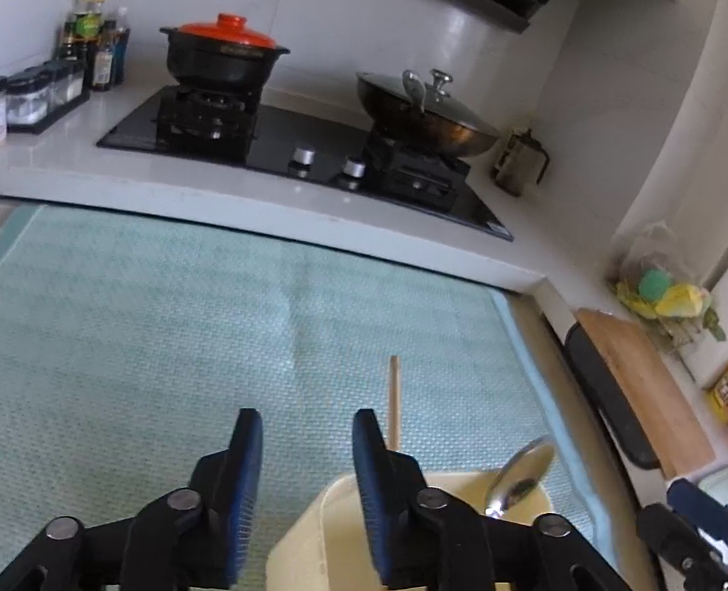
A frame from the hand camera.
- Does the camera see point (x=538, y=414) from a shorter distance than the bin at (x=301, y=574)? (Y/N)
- N
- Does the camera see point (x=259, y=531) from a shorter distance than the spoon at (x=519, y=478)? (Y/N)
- N
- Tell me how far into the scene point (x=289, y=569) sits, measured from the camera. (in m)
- Approximately 0.190 m.
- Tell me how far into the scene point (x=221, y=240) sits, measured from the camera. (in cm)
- About 51.2 cm.
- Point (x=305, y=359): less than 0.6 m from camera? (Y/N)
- Y
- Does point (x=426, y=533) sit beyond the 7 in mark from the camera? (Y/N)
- N
